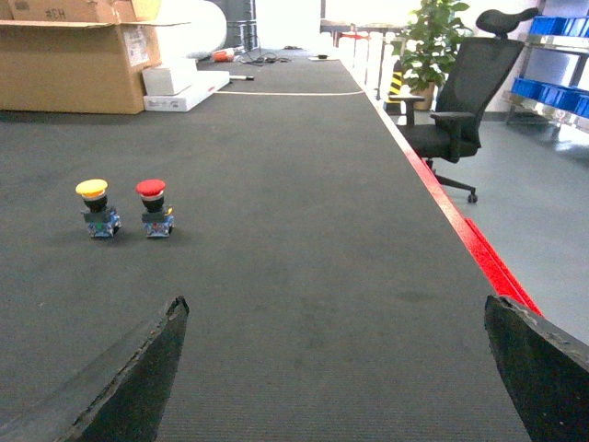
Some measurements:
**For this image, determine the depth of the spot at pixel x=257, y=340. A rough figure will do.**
The depth is 37 cm.

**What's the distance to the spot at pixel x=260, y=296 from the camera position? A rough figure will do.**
About 43 cm.

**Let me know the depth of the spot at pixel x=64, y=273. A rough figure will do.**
Roughly 46 cm from the viewpoint.

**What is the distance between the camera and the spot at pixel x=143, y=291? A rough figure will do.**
It's about 43 cm away.

